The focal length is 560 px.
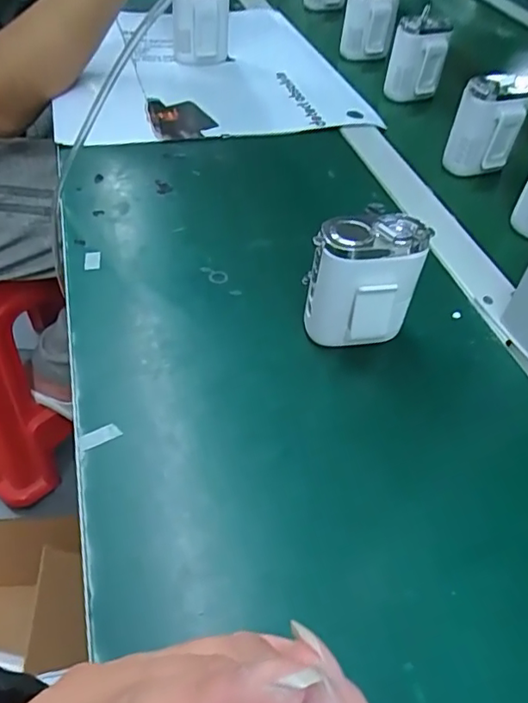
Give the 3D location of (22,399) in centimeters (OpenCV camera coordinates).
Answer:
(-43.3, 8.6, 100.0)

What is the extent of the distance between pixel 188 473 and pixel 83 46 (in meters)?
0.531

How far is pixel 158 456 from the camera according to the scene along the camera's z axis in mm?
316

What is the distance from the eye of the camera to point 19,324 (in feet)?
4.072

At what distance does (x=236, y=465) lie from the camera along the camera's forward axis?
12.64 inches

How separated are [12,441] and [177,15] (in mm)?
750

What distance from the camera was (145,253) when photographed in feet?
1.465

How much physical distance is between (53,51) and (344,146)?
32.1cm

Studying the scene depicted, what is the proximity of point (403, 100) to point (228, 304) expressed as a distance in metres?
0.434

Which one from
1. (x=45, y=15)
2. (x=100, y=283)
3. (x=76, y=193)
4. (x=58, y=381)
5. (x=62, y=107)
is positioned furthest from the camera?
(x=58, y=381)

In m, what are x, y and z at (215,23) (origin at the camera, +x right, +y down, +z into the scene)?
(-0.056, -0.377, 0.662)

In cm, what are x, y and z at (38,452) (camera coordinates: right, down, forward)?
(-43.2, 19.4, 106.4)

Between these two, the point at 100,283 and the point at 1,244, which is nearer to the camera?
the point at 100,283

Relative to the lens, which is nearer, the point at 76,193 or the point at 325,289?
the point at 325,289

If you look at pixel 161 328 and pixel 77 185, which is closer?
pixel 161 328

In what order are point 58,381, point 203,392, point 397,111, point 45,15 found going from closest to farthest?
point 203,392
point 45,15
point 397,111
point 58,381

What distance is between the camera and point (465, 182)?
1.931ft

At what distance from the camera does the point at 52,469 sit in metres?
1.108

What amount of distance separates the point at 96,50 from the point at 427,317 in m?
0.482

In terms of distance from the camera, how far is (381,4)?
0.725m

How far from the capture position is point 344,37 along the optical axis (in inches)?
30.08

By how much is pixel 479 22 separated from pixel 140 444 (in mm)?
1151

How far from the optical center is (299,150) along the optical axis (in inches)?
23.68
